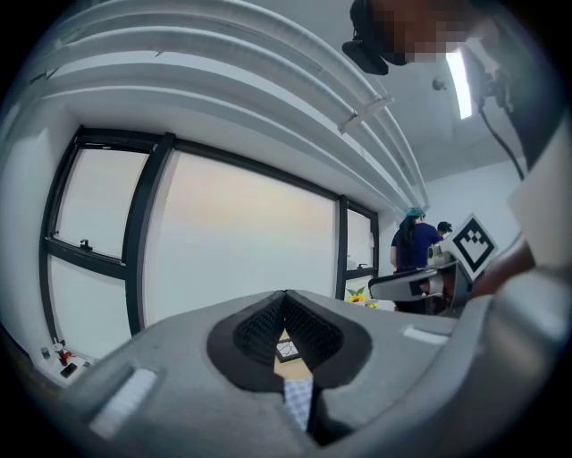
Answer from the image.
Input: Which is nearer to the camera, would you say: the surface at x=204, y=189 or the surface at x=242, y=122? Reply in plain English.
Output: The closer one is the surface at x=242, y=122.
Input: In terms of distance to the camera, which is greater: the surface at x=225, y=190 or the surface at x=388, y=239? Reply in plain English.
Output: The surface at x=388, y=239 lies farther out.
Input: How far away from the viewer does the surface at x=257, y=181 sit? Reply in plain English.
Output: 101.2cm from the camera.
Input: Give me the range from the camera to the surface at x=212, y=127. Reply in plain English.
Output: Around 60.9cm.
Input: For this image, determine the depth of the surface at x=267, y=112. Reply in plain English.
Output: Roughly 70.9cm.
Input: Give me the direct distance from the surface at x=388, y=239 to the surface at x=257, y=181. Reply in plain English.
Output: Around 187.5cm.
